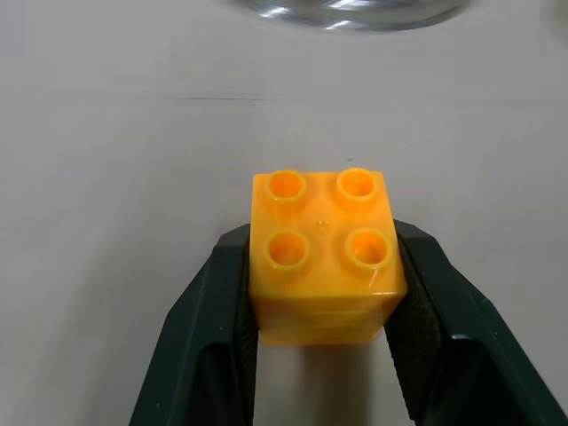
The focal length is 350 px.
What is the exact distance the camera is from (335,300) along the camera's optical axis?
7.0 cm

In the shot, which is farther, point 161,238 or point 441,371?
point 161,238

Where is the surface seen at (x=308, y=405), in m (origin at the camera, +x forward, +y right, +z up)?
(0.087, 0.006, -0.048)

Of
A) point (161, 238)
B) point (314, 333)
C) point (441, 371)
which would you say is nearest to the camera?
point (441, 371)

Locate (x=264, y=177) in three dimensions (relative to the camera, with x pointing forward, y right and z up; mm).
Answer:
(84, -5, 9)

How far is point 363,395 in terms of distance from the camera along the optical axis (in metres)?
0.089

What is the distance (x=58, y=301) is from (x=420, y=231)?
10.4 cm

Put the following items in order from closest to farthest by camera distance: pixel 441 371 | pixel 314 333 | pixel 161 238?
pixel 441 371, pixel 314 333, pixel 161 238

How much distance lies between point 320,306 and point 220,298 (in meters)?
0.021

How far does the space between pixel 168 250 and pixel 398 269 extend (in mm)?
75

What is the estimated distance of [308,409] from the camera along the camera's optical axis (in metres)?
0.086

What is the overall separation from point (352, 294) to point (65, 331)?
0.275 feet

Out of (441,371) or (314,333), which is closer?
(441,371)

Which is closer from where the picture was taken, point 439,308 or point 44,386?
point 439,308

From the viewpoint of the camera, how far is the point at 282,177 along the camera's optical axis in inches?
3.23

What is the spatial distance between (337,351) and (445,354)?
0.130 ft

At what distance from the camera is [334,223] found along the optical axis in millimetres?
78

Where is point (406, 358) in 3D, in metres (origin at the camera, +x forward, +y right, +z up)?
(0.070, 0.024, -0.029)

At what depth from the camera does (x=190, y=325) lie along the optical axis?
0.060 metres

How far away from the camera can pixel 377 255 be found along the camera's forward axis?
2.90 inches

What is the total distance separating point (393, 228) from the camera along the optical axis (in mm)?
78

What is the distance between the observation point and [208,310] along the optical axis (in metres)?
0.062
